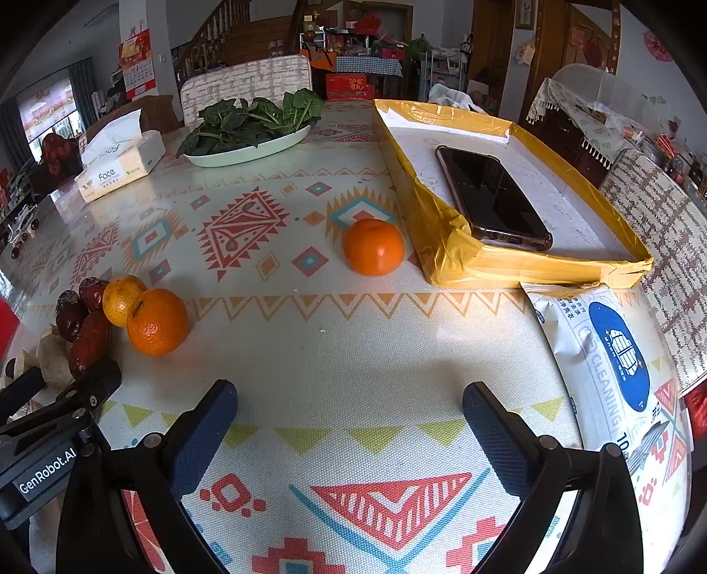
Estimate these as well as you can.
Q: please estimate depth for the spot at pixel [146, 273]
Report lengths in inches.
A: Approximately 6.4in.
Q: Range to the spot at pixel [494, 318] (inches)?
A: Approximately 5.5in.
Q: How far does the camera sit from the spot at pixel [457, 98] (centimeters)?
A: Approximately 34.2cm.
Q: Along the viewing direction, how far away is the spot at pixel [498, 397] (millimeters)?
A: Approximately 111mm.
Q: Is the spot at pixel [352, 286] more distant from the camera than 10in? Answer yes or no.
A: No.
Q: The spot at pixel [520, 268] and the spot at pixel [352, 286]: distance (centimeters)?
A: Approximately 9.4cm.
